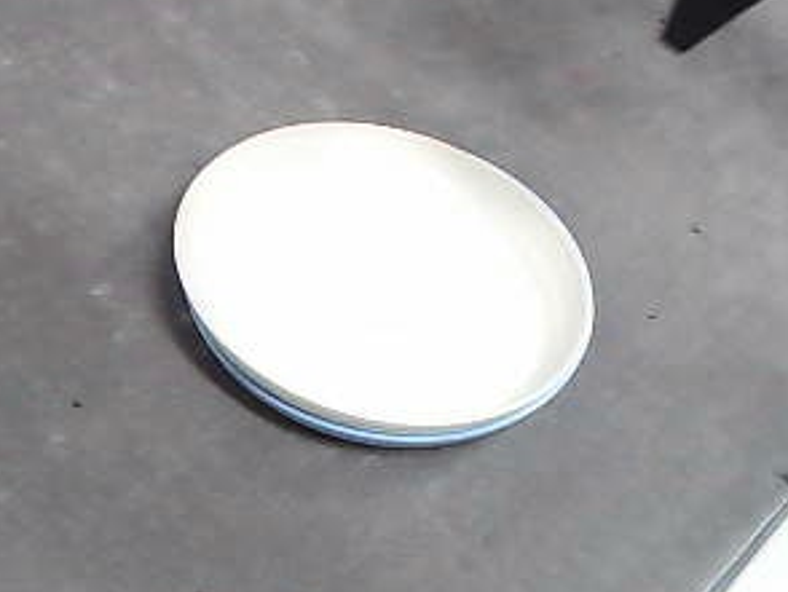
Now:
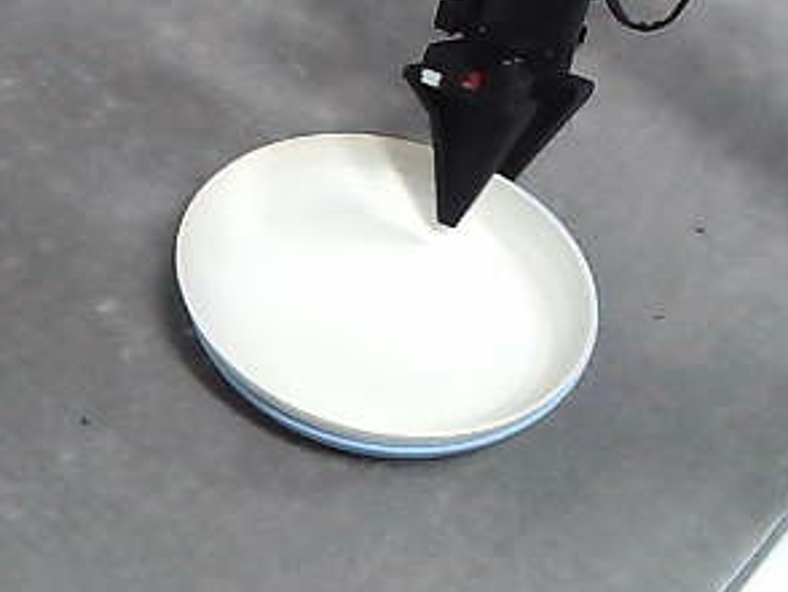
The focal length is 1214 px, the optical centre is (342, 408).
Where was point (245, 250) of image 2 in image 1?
[241, 237]
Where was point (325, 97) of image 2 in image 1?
[325, 86]
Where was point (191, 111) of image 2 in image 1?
[191, 96]
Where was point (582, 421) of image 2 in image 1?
[574, 417]
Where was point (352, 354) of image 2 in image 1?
[346, 344]
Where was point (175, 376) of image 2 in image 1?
[168, 361]
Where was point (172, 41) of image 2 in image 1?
[173, 25]
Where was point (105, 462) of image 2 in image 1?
[96, 445]
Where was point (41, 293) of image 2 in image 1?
[35, 274]
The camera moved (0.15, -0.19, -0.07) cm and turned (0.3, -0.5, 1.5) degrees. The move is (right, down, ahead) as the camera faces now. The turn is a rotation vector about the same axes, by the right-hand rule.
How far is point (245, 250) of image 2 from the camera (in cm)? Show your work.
Same point in image 1: (241, 237)
Lens distortion: small
Corrected for the turn = (241, 237) rotated by (-0.3, 0.5, -1.5) degrees = (247, 246)
Parallax in y = 246 - 250 = -4 px, too small to triangulate
Estimated depth: about 59.9 cm
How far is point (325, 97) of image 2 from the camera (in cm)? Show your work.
Same point in image 1: (325, 86)
Lens distortion: small
Corrected for the turn = (325, 86) rotated by (-0.3, 0.5, -1.5) degrees = (327, 93)
Parallax in y = 93 - 97 = -4 px, too small to triangulate
Estimated depth: about 70.0 cm
